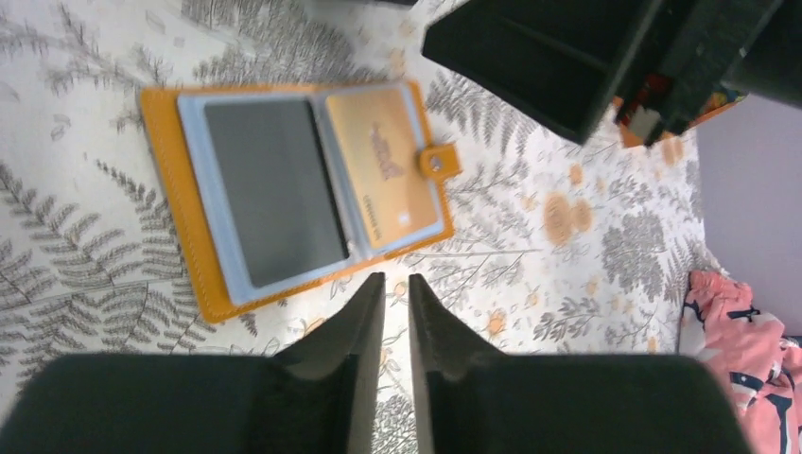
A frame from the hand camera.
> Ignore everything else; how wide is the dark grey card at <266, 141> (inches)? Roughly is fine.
I'd put it at 2 inches.
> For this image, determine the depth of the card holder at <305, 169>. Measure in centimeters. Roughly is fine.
The depth is 20 centimeters.
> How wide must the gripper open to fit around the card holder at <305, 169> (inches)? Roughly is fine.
Maybe 4 inches.
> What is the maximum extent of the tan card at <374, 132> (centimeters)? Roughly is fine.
About 9 centimeters, I think.
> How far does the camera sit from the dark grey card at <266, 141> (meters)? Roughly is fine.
0.19 meters from the camera.
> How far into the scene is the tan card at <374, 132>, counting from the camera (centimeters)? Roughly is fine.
Looks like 23 centimeters.
